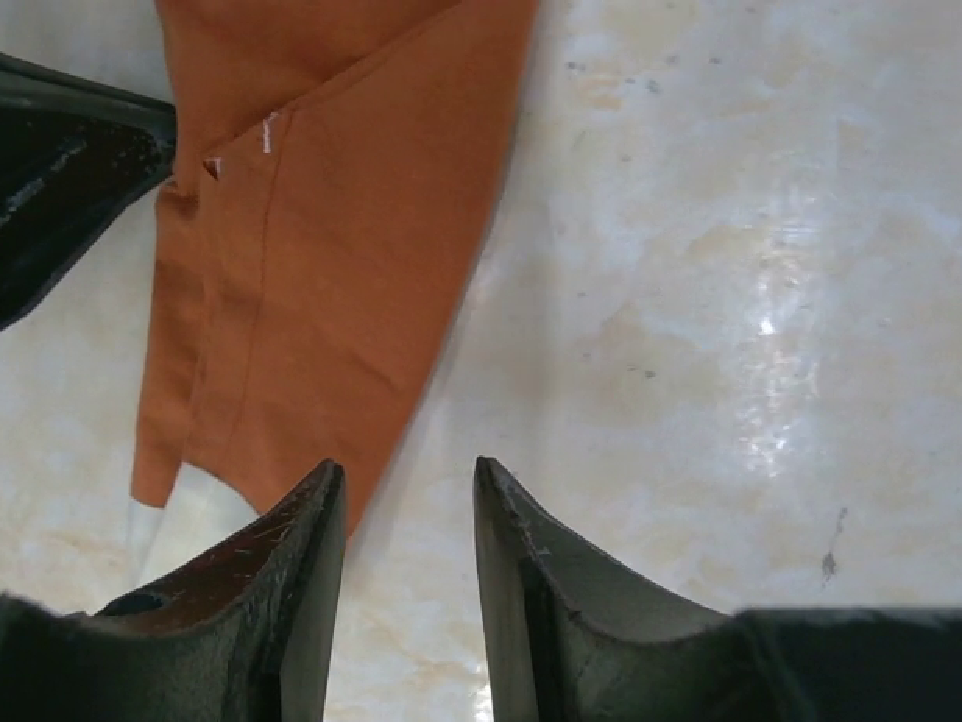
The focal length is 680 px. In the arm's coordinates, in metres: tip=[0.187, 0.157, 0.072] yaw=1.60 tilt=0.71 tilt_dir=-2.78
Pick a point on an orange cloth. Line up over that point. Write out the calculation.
Orange cloth: at (346, 97)
Where the gripper would land: (465, 406)
Gap right in the image ≈ -0.031 m
Gap up in the image ≈ 0.088 m
Image right, in the arm's axes = (cos(yaw), sin(yaw)) = (cos(1.60), sin(1.60)) = (-0.029, 1.000)
Image up, in the arm's axes = (-sin(yaw), cos(yaw)) = (-1.000, -0.029)
Move = gap right * image right + gap up * image up = -0.031 * (-0.029, 1.000) + 0.088 * (-1.000, -0.029) = (-0.087, -0.034) m
Goal = tip + move = (0.187, 0.157) + (-0.087, -0.034) = (0.100, 0.123) m
Length of the move = sqrt((-0.087)^2 + (-0.034)^2) = 0.093 m
Already lined up (within 0.02 m)? 0.093 >= 0.02, so no
